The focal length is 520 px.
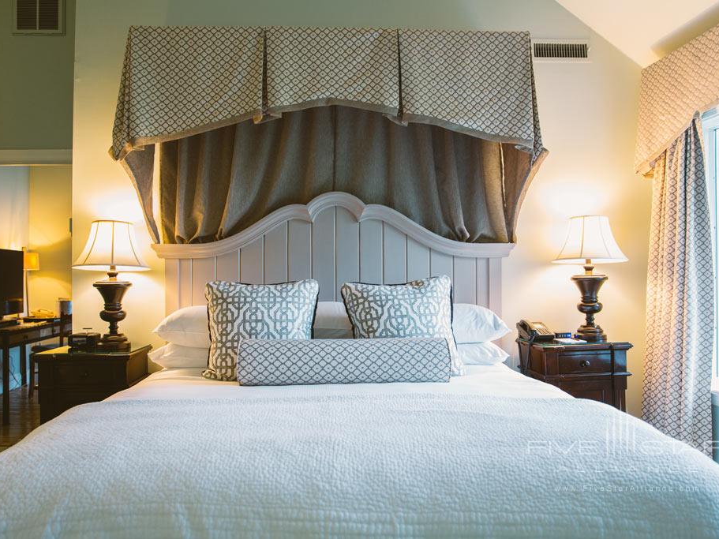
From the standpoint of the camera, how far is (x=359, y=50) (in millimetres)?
2560

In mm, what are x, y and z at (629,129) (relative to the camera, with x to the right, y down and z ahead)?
(1611, -835, 3180)

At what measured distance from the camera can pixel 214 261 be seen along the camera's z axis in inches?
114

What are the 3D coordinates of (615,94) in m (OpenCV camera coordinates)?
(1.53, -1.05, 3.18)

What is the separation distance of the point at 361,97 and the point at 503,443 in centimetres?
181

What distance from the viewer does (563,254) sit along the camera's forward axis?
2910mm

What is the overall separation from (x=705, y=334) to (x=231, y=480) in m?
2.60

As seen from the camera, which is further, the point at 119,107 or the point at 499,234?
the point at 499,234

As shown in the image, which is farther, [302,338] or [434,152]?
[434,152]

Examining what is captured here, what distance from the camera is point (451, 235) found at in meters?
3.01

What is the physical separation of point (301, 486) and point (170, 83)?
2.14 m

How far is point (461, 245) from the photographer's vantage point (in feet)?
9.63

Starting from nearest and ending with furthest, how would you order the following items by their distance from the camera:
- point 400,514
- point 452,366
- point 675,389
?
1. point 400,514
2. point 452,366
3. point 675,389

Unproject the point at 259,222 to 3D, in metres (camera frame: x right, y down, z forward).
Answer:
(-0.55, -0.26, 2.85)

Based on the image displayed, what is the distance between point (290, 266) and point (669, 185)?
2095 mm

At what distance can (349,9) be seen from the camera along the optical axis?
121 inches

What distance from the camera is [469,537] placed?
1043 millimetres

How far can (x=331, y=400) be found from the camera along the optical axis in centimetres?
167

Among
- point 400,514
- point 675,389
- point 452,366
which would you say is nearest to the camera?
point 400,514

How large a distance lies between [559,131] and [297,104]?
1.62 metres

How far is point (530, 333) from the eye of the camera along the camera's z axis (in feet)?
9.32

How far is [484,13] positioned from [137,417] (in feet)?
9.47
